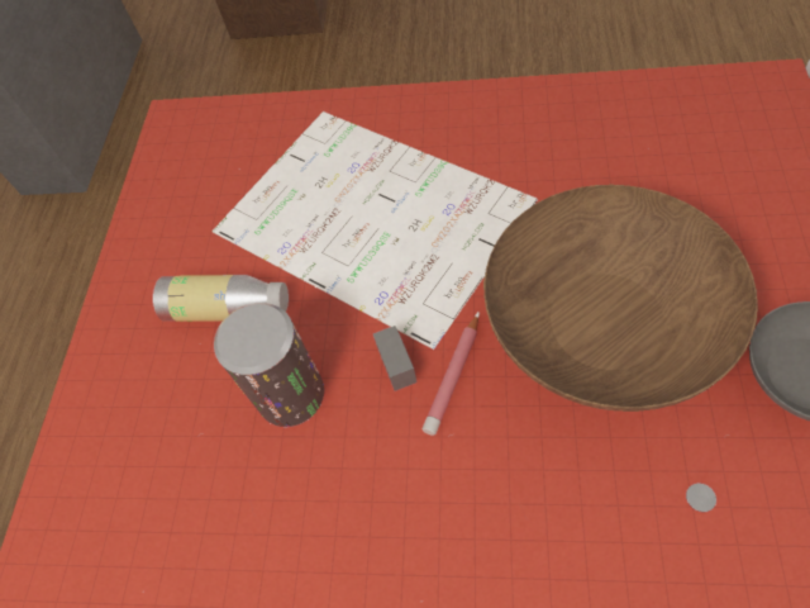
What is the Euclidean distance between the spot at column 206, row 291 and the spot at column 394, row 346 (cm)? Approx. 19.6 centimetres.
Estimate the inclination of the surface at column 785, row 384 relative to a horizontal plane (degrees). Approx. 0 deg.
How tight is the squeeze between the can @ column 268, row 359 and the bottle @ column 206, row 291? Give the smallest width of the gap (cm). Approx. 5.0 centimetres.
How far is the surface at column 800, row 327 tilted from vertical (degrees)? Approx. 52 deg.
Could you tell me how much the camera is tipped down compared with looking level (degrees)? Approx. 58 deg.
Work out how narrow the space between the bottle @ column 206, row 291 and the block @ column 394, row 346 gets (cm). Approx. 10.1 centimetres.
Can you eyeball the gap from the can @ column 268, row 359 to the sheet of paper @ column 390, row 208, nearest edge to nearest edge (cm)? Approx. 7.8 centimetres.
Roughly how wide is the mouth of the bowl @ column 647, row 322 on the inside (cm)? Approx. 22.7 centimetres.
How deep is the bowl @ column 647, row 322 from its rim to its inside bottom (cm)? Approx. 6.1 centimetres.
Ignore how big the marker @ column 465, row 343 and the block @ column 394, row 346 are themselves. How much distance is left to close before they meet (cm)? Approx. 2.3 centimetres.
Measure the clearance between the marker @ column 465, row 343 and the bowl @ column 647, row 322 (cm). Approx. 3.4 centimetres.
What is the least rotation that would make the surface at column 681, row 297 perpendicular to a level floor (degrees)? Approx. 60 deg.
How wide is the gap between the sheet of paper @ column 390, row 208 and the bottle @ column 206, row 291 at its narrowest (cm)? Approx. 2.9 centimetres.
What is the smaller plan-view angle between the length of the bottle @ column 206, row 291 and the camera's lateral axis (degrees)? Approx. 4 deg.
